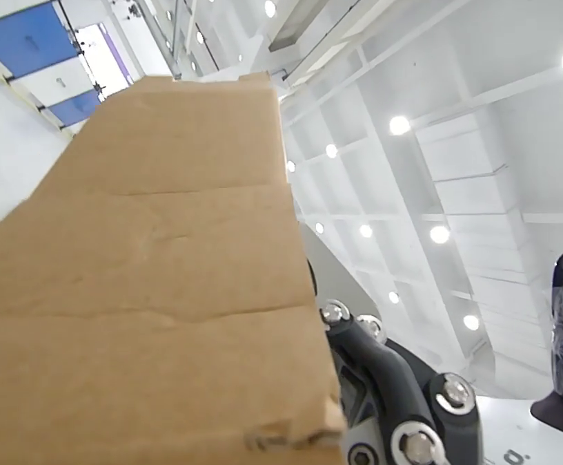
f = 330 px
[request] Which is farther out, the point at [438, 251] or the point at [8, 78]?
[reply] the point at [438, 251]
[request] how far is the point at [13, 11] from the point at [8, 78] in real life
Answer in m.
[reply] 1.23 metres
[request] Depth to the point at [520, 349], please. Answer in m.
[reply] 5.48 metres
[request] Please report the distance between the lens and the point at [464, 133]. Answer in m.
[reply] 5.37 metres
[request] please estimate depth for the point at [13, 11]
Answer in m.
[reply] 3.26 metres
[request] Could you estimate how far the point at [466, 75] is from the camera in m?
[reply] 5.05 metres
